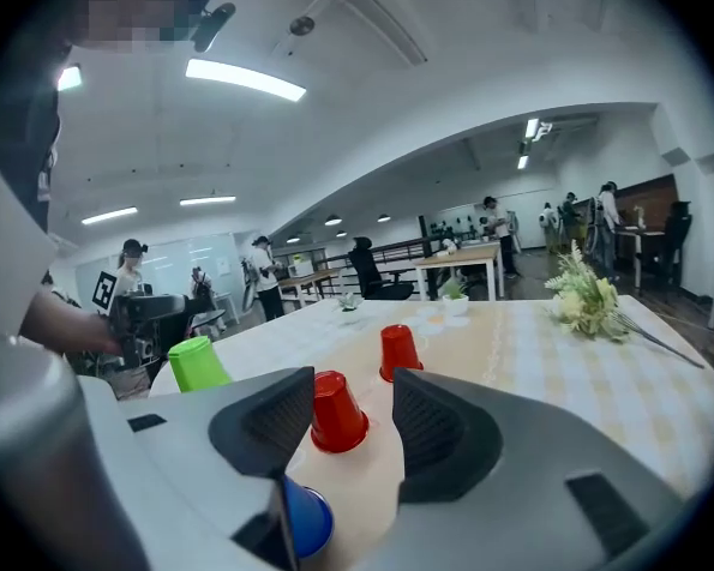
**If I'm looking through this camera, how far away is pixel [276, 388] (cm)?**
Maybe 7.1 cm.

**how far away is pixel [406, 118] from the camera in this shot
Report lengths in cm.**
187.3 cm.

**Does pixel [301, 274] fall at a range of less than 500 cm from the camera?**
Yes

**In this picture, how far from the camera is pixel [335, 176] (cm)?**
Approximately 293.9 cm.

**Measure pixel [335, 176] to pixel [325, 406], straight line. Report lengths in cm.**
My estimate is 347.9 cm.

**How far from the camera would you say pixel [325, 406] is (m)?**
The camera is 0.166 m from pixel [325, 406].

